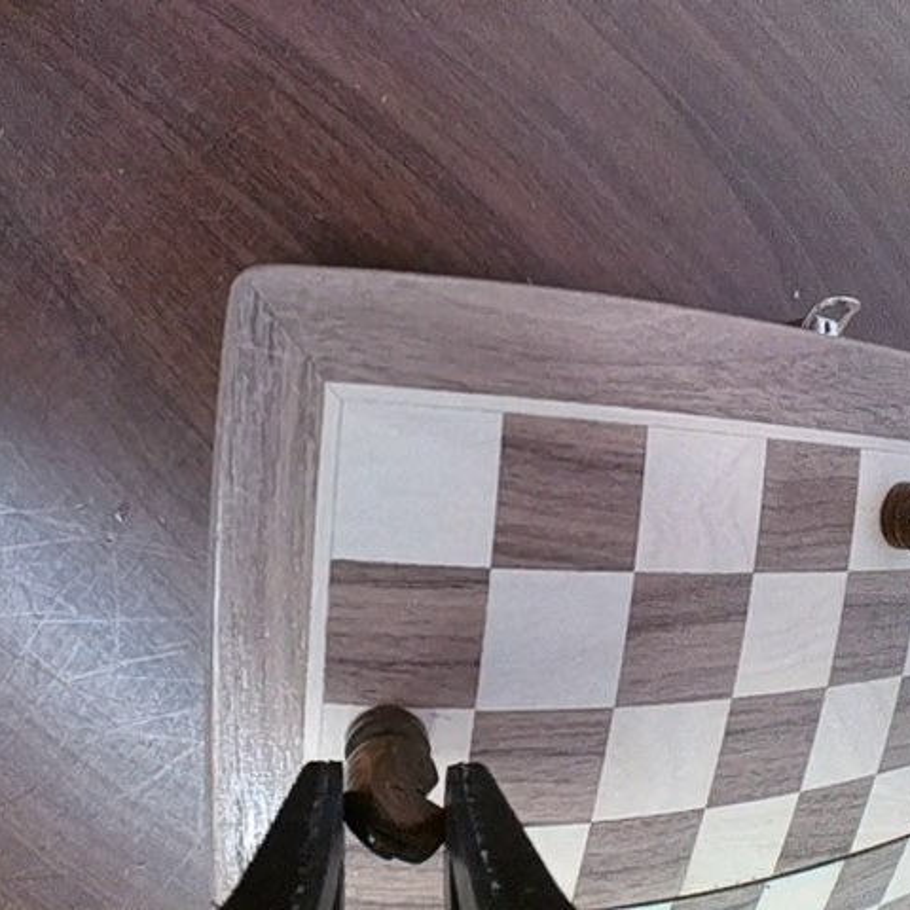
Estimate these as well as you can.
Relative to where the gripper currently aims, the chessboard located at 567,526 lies 3 centimeters to the right and 2 centimeters up.
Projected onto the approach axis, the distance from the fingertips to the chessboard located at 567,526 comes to 4 centimeters.
